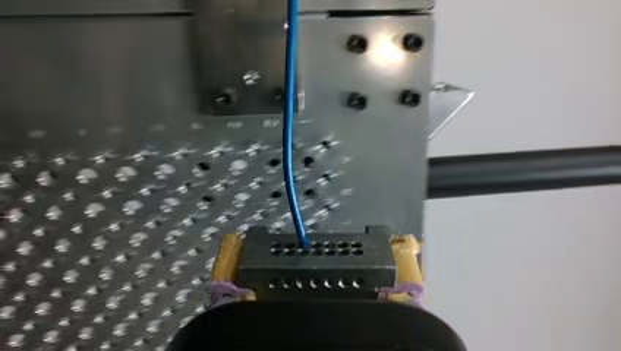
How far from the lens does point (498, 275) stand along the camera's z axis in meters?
0.34

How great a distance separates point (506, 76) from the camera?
29.2cm

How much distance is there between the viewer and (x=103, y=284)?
259mm

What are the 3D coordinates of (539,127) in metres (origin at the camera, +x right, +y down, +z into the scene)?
(0.158, -0.042, 0.309)

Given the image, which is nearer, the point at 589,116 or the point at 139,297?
the point at 139,297

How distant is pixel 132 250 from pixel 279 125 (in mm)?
111

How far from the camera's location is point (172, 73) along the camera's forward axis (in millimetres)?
226

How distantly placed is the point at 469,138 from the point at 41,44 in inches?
10.12

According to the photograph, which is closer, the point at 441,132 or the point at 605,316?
the point at 441,132

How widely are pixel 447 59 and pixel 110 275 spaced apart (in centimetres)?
24.4

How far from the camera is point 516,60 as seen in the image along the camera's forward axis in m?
0.29

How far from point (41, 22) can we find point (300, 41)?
124mm

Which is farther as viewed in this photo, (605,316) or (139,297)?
(605,316)

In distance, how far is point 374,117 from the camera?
24.8 centimetres

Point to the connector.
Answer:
(315, 265)

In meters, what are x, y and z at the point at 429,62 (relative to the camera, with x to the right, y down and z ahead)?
(0.064, -0.069, 0.241)

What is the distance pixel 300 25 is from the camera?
0.743 feet

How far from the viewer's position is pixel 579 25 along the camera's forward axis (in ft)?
0.94
